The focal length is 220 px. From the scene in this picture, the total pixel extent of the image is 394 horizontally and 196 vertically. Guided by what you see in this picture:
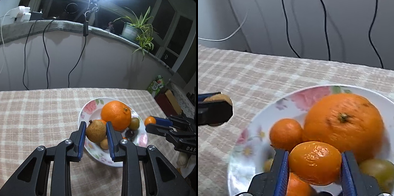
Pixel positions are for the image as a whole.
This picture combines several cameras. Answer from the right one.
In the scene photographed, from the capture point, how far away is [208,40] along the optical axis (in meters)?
0.591

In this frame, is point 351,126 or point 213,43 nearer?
point 351,126

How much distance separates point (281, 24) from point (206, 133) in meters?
0.384

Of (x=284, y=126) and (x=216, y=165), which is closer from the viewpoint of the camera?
(x=284, y=126)

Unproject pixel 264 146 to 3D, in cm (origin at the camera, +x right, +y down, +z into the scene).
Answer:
(-3.3, 5.0, 22.9)

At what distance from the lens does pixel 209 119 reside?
0.538ft

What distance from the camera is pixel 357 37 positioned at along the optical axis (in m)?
0.481

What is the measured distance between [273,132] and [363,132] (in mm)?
86

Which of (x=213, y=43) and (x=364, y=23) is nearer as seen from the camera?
(x=364, y=23)

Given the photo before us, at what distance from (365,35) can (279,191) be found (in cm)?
44.9

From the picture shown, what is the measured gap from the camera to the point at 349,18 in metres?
0.458

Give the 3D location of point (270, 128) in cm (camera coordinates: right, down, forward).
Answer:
(-2.8, 3.3, 23.9)

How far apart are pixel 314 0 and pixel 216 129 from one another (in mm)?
351

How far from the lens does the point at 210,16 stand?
0.577m

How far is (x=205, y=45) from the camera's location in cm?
58.6

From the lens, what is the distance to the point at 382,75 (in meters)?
0.284

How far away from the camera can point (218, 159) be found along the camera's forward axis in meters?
0.256
